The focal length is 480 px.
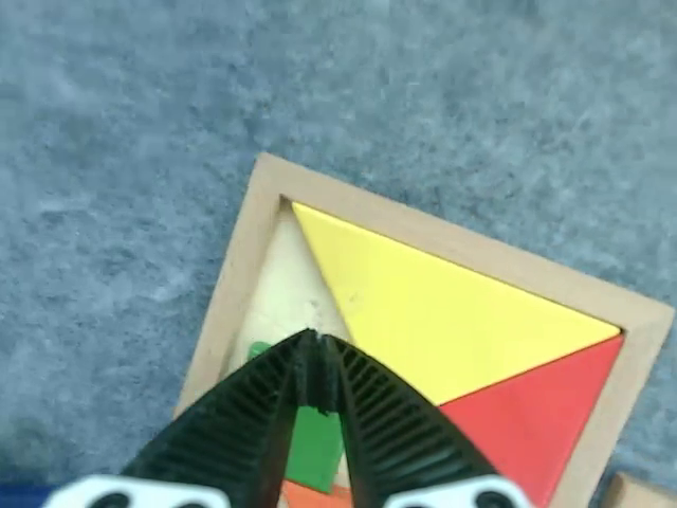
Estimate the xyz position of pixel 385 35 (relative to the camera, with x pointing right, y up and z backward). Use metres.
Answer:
(0.010, 0.061, -0.134)

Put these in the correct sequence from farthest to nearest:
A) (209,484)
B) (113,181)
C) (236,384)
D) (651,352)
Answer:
(113,181), (651,352), (236,384), (209,484)

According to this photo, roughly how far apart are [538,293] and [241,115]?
0.10 metres

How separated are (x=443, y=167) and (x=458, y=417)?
7.1 cm

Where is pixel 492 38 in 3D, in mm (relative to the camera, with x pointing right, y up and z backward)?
(39, 59, -131)

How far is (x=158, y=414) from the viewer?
15.5 centimetres

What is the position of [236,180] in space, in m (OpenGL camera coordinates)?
(-0.034, 0.022, -0.143)

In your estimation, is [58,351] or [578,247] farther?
[58,351]

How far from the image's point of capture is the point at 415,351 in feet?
0.44

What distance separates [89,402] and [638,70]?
19.2 centimetres

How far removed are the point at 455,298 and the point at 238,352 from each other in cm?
6.7

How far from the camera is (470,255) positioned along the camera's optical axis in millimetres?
132

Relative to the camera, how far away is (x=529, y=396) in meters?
0.13

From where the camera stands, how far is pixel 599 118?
13.0cm

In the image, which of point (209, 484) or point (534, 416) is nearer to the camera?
point (209, 484)

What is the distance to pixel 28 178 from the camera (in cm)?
15.1

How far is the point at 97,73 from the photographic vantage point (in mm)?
144

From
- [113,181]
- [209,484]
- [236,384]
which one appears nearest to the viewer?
[209,484]

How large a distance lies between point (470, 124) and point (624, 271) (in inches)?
2.35

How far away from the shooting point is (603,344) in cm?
12.9

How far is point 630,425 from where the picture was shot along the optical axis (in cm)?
13.8

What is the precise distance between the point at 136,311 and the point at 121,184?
40mm

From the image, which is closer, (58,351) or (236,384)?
(236,384)
